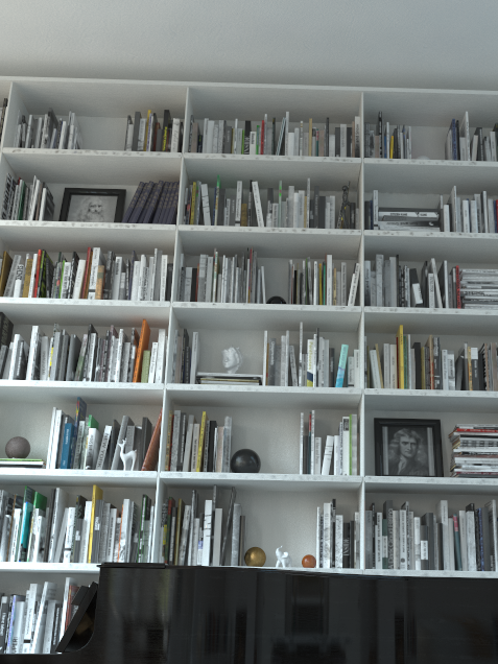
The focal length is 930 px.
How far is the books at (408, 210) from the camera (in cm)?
446.8
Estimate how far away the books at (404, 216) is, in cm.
445.5
